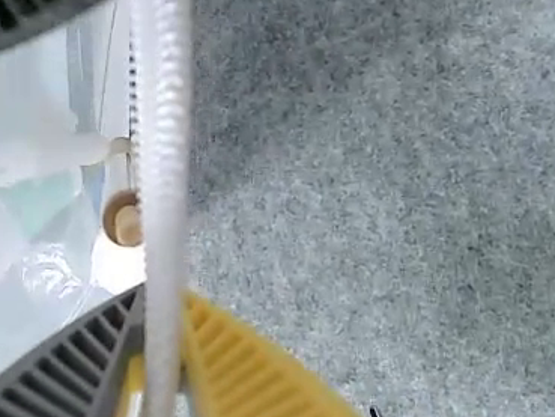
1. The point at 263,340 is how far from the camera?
13.8 cm
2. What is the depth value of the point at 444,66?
25.4 cm
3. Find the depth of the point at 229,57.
27.8 cm
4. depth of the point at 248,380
12.6 cm
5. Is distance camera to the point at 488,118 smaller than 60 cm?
yes
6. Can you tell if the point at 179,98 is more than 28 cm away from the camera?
no
